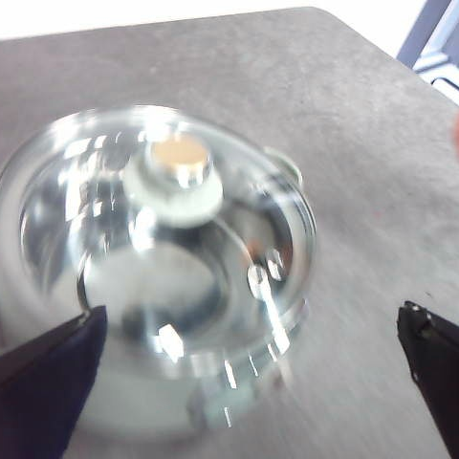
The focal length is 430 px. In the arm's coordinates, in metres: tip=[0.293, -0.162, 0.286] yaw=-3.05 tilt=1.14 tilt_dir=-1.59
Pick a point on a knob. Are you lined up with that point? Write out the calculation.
Knob: pixel (179, 163)
Going straight down, the gripper lands: below the picture
Gap right in the picture ≈ -0.035 m
Gap up in the picture ≈ 0.163 m
Picture right, in the arm's axes = (cos(yaw), sin(yaw)) = (cos(-3.05), sin(-3.05)) = (-0.996, -0.091)
Picture up, in the arm's axes = (-sin(yaw), cos(yaw)) = (0.091, -0.996)
Move = gap right × picture right + gap up × picture up = -0.035 × (-0.996, -0.091) + 0.163 × (0.091, -0.996) = (0.050, -0.159) m
New position = tip + move = (0.293, -0.162) + (0.050, -0.159) = (0.343, -0.321) m
Distance to move = √(0.050² + (-0.159)²) = 0.167 m
Lined up (within 0.02 m)? 0.167 ≥ 0.02, so no
